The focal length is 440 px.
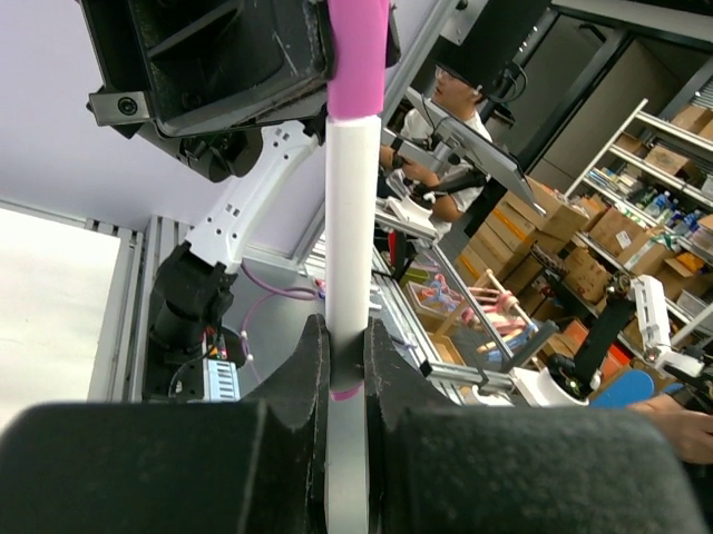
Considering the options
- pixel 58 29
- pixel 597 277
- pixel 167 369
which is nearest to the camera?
pixel 167 369

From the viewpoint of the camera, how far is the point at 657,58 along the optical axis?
4.099m

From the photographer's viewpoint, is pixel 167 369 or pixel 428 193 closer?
pixel 167 369

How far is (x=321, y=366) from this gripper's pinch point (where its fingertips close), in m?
0.048

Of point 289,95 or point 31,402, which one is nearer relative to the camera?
point 289,95

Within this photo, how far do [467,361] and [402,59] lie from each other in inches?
75.16

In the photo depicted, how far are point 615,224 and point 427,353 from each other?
3551 mm

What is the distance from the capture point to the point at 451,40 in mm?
848

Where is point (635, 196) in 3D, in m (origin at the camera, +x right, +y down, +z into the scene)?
(2.530, -0.683, 3.921)

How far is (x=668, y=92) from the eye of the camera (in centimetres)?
406.6

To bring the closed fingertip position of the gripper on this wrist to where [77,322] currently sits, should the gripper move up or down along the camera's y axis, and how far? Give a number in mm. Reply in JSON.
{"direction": "down", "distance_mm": 44}

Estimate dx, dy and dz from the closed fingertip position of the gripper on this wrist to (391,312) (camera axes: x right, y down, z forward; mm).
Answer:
(76, 72, 821)

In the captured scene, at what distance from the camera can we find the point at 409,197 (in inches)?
60.36

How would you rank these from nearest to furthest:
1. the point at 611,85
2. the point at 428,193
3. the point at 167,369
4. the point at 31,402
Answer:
1. the point at 31,402
2. the point at 167,369
3. the point at 428,193
4. the point at 611,85

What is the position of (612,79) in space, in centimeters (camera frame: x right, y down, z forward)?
(255.6, -193.1, 432.0)

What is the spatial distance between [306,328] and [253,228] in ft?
1.318

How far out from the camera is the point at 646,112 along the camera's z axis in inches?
163.83

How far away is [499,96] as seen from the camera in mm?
838

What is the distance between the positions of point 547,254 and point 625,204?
88.5 centimetres

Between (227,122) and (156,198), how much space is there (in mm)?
725

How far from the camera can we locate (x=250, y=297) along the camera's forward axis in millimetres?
752

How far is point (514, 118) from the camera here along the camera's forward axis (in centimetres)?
499.6

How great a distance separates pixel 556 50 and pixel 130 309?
209.82 inches

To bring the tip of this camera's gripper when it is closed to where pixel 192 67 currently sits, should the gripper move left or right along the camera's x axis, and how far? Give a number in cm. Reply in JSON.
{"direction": "left", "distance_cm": 5.1}

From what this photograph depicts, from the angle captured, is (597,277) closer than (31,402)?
No

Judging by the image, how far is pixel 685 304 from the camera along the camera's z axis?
3.302 meters

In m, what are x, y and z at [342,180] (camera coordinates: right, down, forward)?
(-0.004, -0.021, 0.101)
